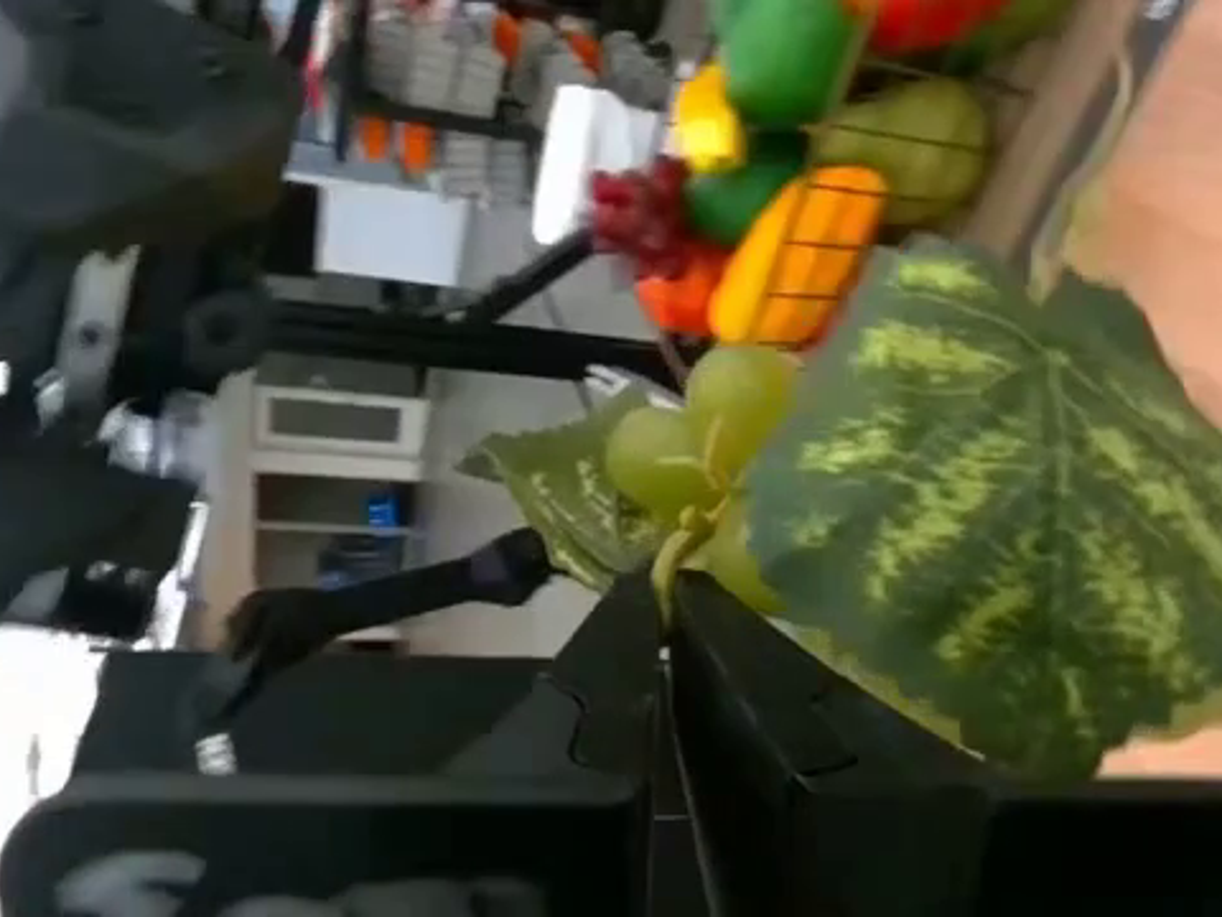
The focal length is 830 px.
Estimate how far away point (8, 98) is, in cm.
15.3
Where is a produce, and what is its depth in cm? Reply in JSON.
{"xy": [915, 131], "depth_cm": 41.1}
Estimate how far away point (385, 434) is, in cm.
592.8
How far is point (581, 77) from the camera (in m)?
2.532
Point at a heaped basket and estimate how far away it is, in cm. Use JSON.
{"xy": [966, 113], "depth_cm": 41.5}
